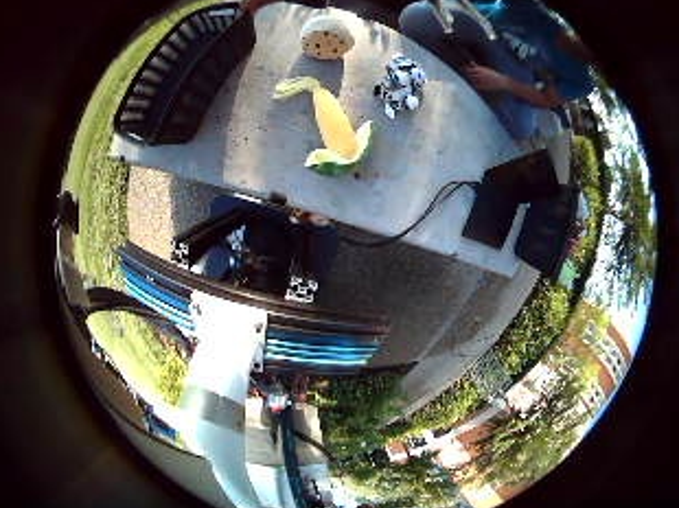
Say whether the pale table located at (439, 156) is located less than 70cm from the camera that shot this.

yes

What depth does the camera see the point at (211, 290) at?

I'd say 22.5cm.

Is the point at (323, 325) or is the point at (336, 272) the farther one from the camera?

The more distant is the point at (336, 272).

